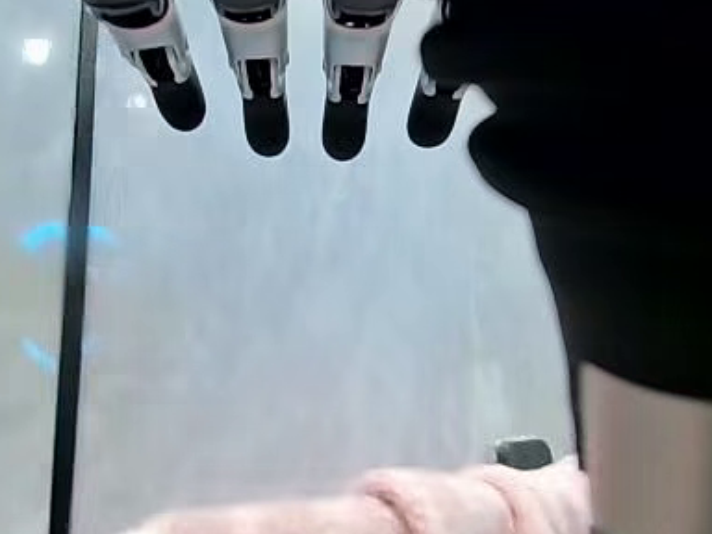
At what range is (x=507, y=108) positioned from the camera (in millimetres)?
64

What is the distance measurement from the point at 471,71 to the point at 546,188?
15 mm

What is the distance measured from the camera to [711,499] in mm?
79

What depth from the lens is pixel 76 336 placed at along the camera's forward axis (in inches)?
7.33

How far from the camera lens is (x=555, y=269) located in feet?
0.24

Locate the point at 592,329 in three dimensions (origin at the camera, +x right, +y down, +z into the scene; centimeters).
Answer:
(2.8, 0.7, 7.1)

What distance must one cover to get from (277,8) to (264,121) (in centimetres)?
4.8

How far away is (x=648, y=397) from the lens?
7.2cm

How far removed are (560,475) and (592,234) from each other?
0.22m

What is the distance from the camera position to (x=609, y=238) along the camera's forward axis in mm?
62

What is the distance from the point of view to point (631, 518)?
0.09 metres

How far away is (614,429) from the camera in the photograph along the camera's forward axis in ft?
0.26

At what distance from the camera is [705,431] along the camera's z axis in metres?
0.07

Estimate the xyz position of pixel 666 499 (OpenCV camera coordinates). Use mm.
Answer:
(40, 30, 81)

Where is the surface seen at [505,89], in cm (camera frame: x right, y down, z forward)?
(1.6, -1.9, 6.3)

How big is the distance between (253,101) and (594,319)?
0.13 meters
